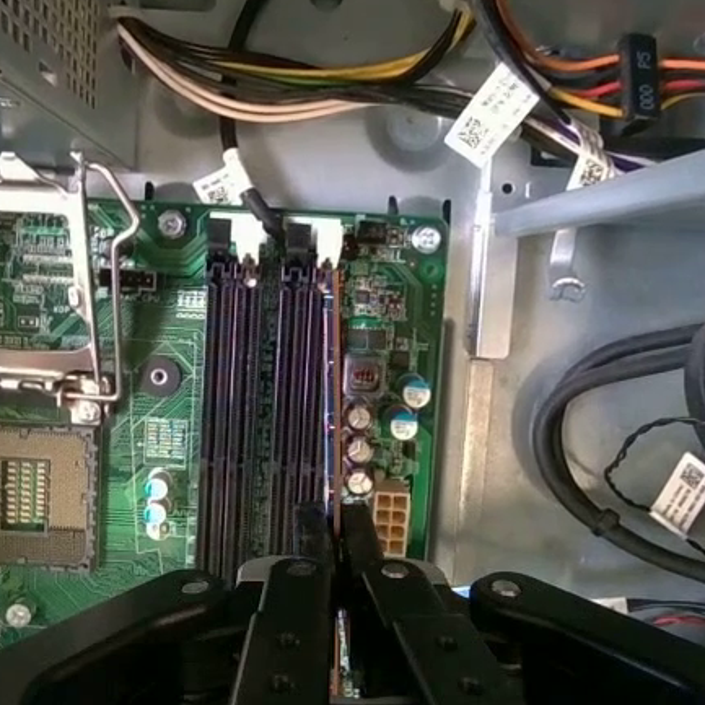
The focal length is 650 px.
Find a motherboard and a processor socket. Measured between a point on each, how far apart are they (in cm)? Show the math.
Motherboard: pixel (13, 319), depth ≈ 18.4 cm
Processor socket: pixel (30, 489), depth ≈ 18.7 cm
Offset in the image plane ≈ 5.0 cm
Depth offset = 18.7 - 18.4 = 0.3 cm
Distance = √(offset in the image plane² + depth offset²) = √(5.0² + 0.3²) = 5.0 cm
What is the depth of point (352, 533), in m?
0.144
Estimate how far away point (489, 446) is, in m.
0.204
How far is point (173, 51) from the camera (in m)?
0.168
